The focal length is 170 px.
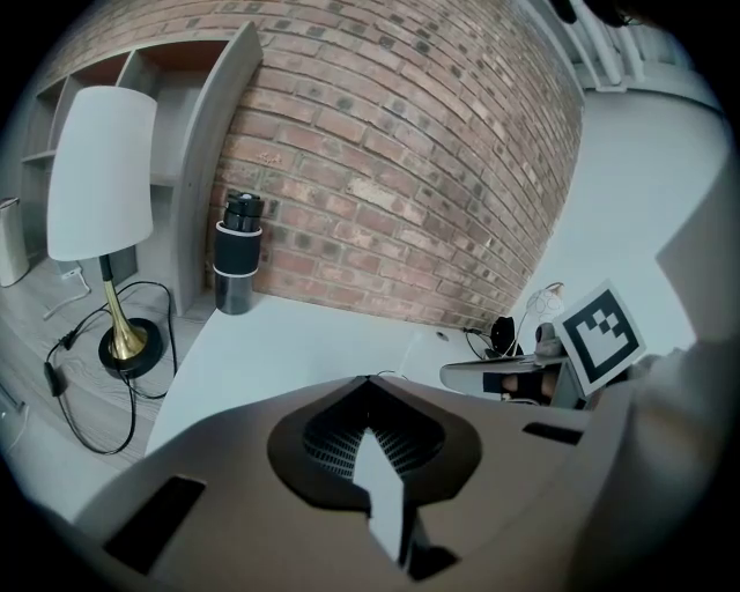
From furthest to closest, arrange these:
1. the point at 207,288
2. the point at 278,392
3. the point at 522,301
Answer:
1. the point at 522,301
2. the point at 207,288
3. the point at 278,392

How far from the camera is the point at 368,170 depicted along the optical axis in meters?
0.365

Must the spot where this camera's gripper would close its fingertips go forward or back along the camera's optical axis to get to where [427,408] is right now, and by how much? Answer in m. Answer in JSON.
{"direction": "back", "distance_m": 0.050}

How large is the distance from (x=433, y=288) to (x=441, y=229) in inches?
8.26

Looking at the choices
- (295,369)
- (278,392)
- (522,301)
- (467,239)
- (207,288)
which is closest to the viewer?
(278,392)

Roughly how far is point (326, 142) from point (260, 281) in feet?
1.242

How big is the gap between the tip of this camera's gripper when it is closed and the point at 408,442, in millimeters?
49

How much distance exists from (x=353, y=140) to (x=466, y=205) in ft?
1.254

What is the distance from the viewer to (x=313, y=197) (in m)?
0.365

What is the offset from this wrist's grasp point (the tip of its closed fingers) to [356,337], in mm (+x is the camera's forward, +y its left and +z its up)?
(354, 41, -62)

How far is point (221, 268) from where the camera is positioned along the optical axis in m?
0.270

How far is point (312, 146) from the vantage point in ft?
1.005

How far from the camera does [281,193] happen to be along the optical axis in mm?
341

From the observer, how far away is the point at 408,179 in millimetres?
399

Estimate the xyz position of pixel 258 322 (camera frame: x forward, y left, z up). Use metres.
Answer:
(0.356, 0.250, -0.063)

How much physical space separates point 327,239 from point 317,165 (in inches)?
6.97

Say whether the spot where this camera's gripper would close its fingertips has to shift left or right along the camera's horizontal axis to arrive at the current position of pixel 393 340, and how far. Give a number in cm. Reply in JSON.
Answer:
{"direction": "right", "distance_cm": 6.7}

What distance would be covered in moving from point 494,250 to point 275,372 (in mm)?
811

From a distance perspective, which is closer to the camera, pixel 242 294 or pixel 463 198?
pixel 242 294

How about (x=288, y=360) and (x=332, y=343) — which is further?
(x=332, y=343)

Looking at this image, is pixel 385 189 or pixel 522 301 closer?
pixel 385 189

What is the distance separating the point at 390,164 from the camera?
14.52 inches

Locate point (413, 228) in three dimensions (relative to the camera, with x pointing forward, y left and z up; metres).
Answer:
(0.472, -0.126, 0.188)

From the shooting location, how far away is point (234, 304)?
32.0cm

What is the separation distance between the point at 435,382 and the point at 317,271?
0.439 meters

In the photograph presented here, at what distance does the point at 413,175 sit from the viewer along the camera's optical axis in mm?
394

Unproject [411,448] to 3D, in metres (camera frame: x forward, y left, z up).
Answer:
(0.062, -0.019, -0.069)
